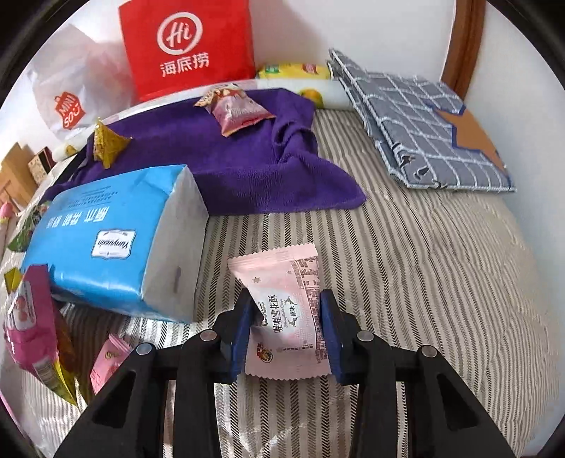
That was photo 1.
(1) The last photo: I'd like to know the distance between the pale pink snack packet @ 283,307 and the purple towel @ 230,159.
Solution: 6.3 inches
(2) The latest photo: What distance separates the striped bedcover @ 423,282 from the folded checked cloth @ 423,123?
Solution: 9.2 inches
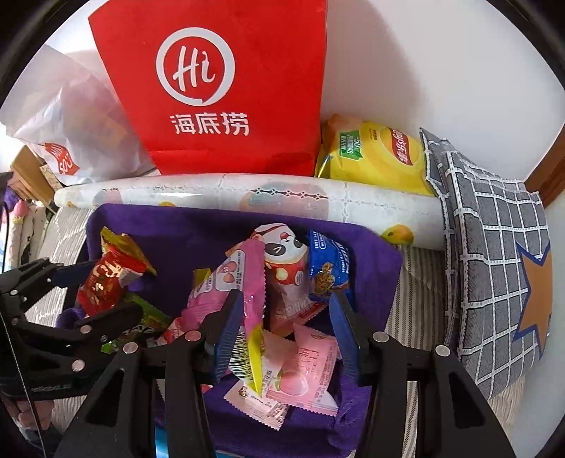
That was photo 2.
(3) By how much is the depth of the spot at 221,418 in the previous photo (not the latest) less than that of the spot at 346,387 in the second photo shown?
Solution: 1.7 inches
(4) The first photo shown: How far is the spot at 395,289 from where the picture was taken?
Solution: 5.1 inches
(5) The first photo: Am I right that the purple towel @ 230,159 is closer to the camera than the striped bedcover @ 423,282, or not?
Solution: Nope
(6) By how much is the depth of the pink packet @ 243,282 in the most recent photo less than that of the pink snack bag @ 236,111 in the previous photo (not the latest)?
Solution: 3.0 inches
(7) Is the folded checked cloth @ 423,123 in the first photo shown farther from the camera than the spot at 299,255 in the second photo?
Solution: Yep
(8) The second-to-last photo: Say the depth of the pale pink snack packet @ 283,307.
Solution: 3.8 inches
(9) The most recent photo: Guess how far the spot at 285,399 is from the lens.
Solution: 5.1 inches
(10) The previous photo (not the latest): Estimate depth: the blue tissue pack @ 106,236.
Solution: 3.2 inches
